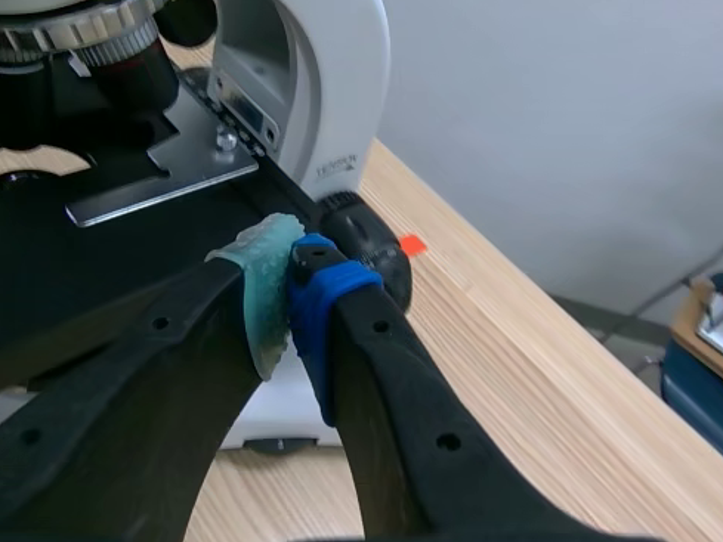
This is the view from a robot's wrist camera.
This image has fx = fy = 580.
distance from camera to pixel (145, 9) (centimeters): 14.5
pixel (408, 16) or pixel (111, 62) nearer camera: pixel (111, 62)
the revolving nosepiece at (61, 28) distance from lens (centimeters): 13.4
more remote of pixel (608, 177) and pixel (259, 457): pixel (608, 177)
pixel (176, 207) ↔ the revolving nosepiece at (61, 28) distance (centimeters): 6.7
